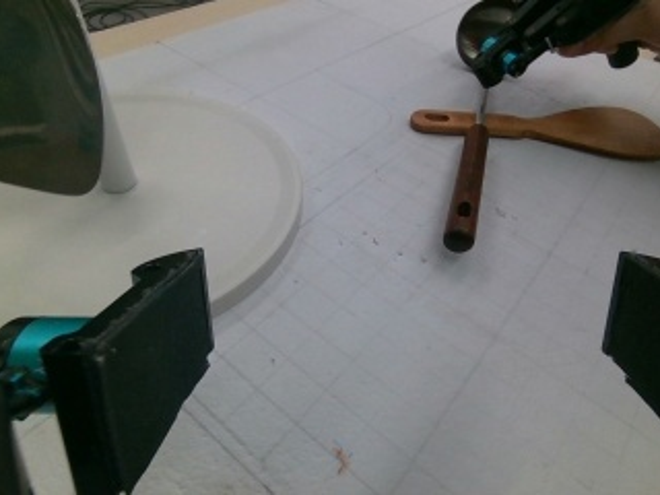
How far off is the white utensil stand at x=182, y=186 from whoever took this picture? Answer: 272 mm
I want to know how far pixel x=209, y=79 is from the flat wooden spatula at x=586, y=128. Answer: 319 mm
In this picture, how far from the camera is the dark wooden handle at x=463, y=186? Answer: 276 mm
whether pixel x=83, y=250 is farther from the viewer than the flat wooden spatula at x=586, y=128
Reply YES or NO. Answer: NO
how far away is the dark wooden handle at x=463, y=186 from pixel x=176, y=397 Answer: 234 mm
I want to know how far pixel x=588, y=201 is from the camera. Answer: 307 mm
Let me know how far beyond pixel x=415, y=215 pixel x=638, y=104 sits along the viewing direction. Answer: 129 mm
